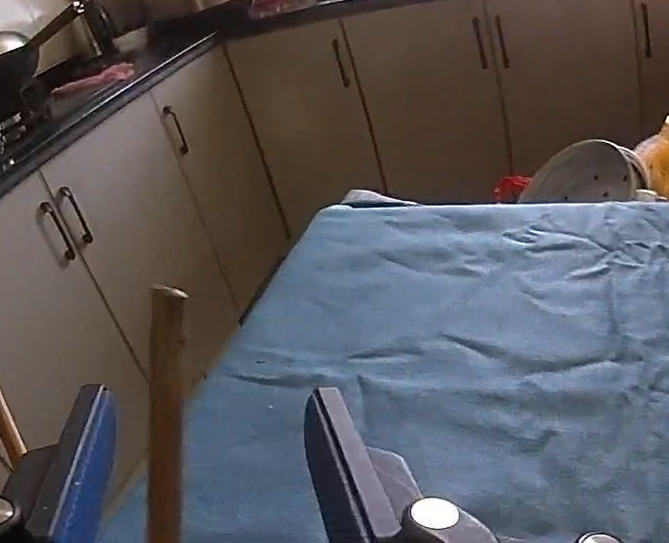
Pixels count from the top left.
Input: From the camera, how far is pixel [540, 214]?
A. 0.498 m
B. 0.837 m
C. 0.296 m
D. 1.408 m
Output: A. 0.498 m
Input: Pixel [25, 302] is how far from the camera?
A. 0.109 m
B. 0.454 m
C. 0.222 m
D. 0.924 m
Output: D. 0.924 m
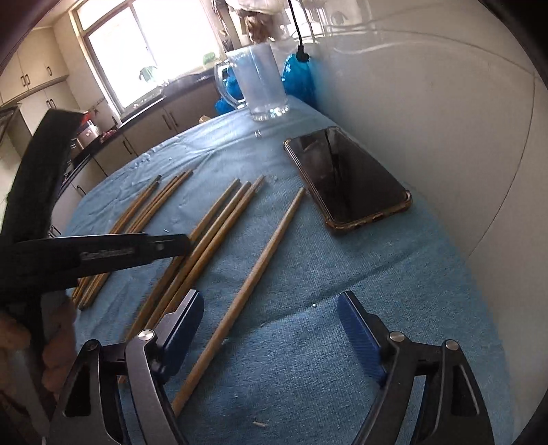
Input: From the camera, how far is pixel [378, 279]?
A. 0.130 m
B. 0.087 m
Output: A. 0.130 m
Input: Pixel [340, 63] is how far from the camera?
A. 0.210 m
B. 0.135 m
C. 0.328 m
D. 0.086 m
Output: C. 0.328 m
